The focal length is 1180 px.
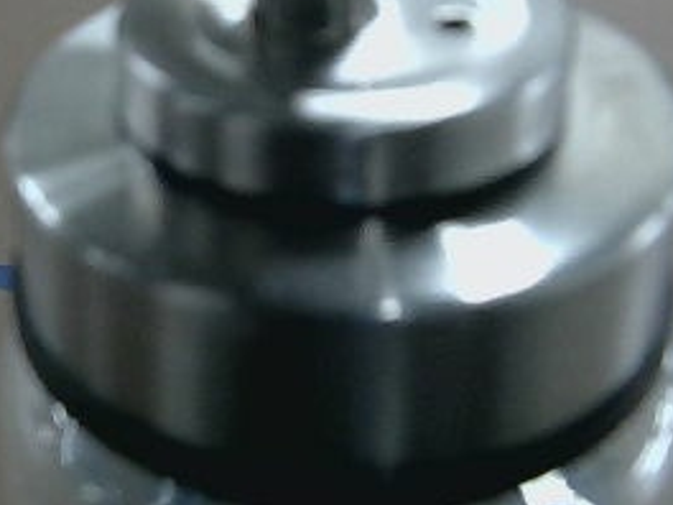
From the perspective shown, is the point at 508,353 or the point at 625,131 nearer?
the point at 508,353

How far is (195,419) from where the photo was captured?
9.3cm

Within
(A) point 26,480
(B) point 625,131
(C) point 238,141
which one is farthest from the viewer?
(A) point 26,480

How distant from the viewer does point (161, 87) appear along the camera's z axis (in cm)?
8.9

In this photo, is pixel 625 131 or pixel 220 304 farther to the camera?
pixel 625 131

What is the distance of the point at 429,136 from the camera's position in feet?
0.286

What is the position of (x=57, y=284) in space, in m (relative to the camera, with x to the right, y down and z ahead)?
(-0.022, 0.003, 0.092)

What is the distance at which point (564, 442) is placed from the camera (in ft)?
0.354

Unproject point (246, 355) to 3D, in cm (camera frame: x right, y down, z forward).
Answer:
(-0.7, 0.8, 8.9)

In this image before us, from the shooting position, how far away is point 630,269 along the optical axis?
104 millimetres

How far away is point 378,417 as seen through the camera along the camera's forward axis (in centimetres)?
9.2

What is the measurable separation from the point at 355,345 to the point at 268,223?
0.011 meters

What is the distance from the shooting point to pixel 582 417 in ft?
0.357

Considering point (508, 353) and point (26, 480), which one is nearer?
point (508, 353)

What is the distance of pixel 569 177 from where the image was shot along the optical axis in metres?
0.100

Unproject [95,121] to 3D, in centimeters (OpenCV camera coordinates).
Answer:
(-2.0, -1.1, 9.6)

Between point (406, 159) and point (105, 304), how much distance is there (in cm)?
2.6

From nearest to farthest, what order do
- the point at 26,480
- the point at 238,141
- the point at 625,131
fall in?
the point at 238,141
the point at 625,131
the point at 26,480

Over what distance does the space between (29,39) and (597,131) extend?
291 millimetres

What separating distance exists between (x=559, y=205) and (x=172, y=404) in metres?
0.035

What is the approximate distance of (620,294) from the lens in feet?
0.339

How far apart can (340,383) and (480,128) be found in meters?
0.022

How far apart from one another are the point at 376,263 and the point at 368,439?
1.4 centimetres
